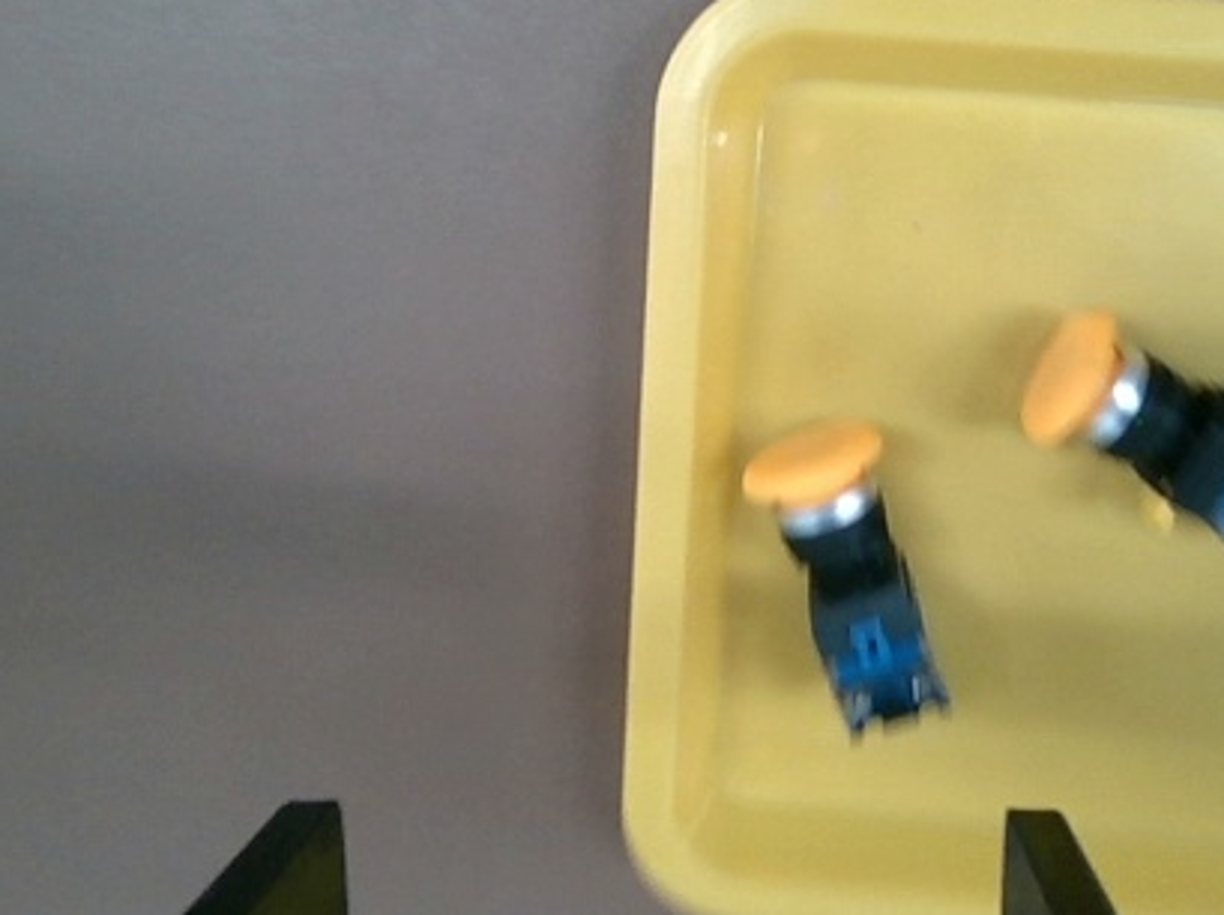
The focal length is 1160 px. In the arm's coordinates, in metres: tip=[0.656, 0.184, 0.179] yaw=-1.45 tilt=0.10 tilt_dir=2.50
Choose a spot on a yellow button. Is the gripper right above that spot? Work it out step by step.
Yellow button: pixel (824, 458)
Going straight down, the gripper lands at: (759, 508)
Offset right in the picture ≈ 0.020 m
Offset up in the picture ≈ 0.020 m
Picture right, in the arm's axes = (cos(yaw), sin(yaw)) = (cos(-1.45), sin(-1.45)) = (0.121, -0.993)
Picture up, in the arm's axes = (-sin(yaw), cos(yaw)) = (0.993, 0.121)
Move = offset right · picture right + offset up · picture up = 0.020 · (0.121, -0.993) + 0.020 · (0.993, 0.121) = (0.022, -0.017) m
Target = tip + move = (0.656, 0.184) + (0.022, -0.017) = (0.678, 0.167) m
Length of the move = √(0.022² + (-0.017)²) = 0.028 m
Lined up (within 0.02 m)? 0.028 ≥ 0.02, so no
